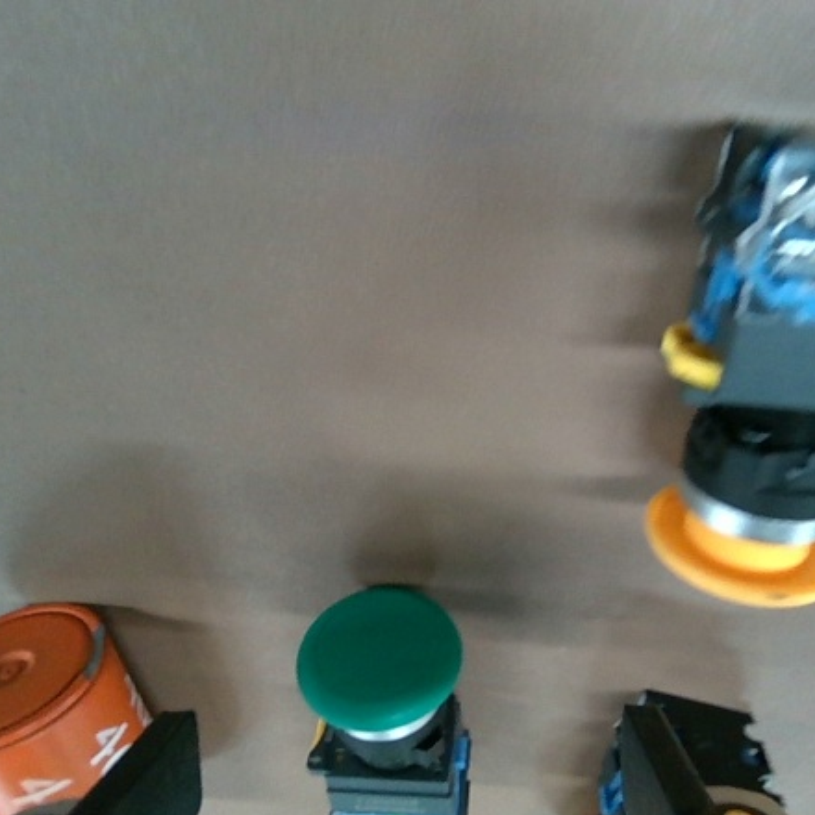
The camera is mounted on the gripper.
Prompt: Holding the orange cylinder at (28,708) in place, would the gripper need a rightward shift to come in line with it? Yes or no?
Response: No.

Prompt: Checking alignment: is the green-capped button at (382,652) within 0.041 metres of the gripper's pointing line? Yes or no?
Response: Yes.

